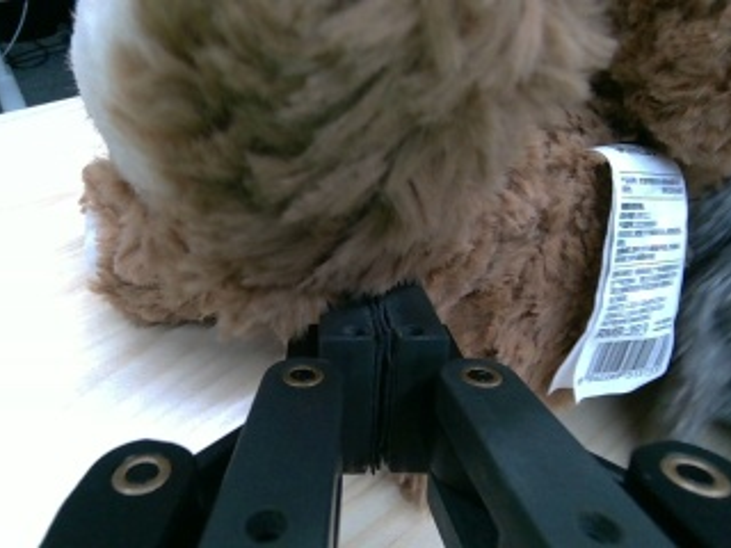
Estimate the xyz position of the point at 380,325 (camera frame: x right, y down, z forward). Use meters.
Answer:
(0.002, 0.009, 0.090)

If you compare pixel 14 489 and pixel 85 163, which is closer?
pixel 14 489

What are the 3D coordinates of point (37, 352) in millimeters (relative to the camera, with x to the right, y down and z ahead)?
(-136, 33, 193)

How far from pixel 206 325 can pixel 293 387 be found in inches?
6.11

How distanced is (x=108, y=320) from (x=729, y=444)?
0.826ft

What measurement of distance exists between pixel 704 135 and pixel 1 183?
0.326 metres

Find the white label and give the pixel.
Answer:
(636, 284)

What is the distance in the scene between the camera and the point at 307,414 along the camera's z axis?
65mm

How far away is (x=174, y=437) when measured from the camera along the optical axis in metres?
0.177

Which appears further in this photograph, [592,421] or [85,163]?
[85,163]

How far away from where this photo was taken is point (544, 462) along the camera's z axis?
59 mm

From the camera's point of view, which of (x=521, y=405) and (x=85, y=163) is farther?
(x=85, y=163)

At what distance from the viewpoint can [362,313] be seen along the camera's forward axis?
0.093 meters

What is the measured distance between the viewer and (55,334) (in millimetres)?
200

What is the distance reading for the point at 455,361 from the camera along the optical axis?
0.266 ft

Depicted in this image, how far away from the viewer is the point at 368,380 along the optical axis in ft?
0.277

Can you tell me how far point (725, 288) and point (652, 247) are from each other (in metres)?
0.041

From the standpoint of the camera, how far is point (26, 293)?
0.213 m
